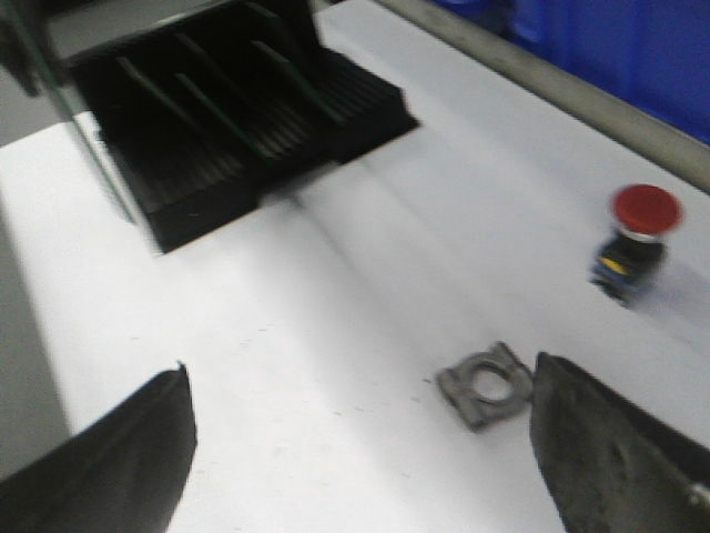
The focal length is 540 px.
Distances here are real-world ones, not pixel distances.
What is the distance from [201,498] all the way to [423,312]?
0.609ft

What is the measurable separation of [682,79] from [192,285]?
0.402m

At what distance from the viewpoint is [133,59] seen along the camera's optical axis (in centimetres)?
51.0

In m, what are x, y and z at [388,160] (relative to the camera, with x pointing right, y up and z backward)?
(0.034, 0.086, -0.502)

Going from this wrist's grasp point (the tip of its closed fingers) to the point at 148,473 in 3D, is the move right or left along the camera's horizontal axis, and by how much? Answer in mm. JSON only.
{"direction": "left", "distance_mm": 37}

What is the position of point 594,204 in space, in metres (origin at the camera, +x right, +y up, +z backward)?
(0.194, 0.039, -0.441)

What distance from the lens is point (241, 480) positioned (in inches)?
12.92

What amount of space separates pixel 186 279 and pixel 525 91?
1.220 feet

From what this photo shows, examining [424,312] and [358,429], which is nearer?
[358,429]

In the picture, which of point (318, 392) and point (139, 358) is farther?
point (139, 358)

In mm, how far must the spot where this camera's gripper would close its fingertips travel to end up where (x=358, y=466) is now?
230

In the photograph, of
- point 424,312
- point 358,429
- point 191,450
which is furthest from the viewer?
point 424,312

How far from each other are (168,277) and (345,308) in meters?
0.149

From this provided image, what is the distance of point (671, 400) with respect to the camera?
1.092 feet

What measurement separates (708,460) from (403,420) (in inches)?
10.98

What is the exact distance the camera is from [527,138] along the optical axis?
502 mm

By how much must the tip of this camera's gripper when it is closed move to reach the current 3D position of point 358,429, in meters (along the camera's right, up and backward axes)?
(0.002, -0.077, -0.225)

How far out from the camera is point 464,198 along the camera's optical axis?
46.1cm

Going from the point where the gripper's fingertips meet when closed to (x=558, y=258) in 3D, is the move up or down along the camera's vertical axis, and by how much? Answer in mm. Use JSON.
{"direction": "up", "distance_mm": 29}

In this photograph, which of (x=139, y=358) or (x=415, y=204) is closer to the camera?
(x=139, y=358)

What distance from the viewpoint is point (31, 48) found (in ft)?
0.648

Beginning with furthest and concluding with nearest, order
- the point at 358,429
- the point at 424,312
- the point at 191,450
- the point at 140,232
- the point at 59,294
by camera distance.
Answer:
the point at 140,232 → the point at 59,294 → the point at 424,312 → the point at 358,429 → the point at 191,450

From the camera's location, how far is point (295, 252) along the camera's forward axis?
44.3 centimetres

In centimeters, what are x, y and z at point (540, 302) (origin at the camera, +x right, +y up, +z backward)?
(13.4, -3.4, -38.7)

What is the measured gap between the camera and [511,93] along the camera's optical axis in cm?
54.8

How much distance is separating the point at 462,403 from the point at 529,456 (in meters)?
0.047

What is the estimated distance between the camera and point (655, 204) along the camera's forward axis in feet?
1.093
